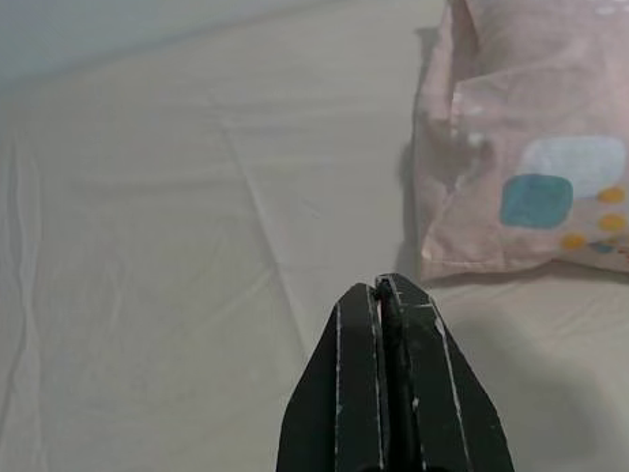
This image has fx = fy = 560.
Question: distance camera point column 621, row 124
Answer: In camera coordinates, point column 621, row 124 has a depth of 385 millimetres.

Question: In three-dimensional space, how far apart are point column 621, row 124 and point column 200, row 121?
Answer: Taking depth into account, point column 621, row 124 and point column 200, row 121 are 485 millimetres apart.

Question: How distant is point column 7, row 97 from point column 383, row 344?
Answer: Point column 383, row 344 and point column 7, row 97 are 888 millimetres apart.

Question: From this vantage point, how far off is point column 7, row 97?
Answer: From the viewpoint of this photo, point column 7, row 97 is 819 millimetres away.

Question: In this picture, how far from the camera is point column 11, row 280?
Answer: In camera coordinates, point column 11, row 280 has a depth of 596 millimetres.

Question: How far from the camera would you say point column 211, row 144 is?
Answer: Point column 211, row 144 has a depth from the camera of 670 millimetres.

Question: how far away is point column 339, row 457 from the camera in this shot
Answer: From where the picture was taken, point column 339, row 457 is about 67 millimetres away.

Question: Which is the closer of the two, point column 200, row 121 or point column 383, row 344?
Answer: The nearer to the camera, of point column 200, row 121 and point column 383, row 344, is point column 383, row 344.

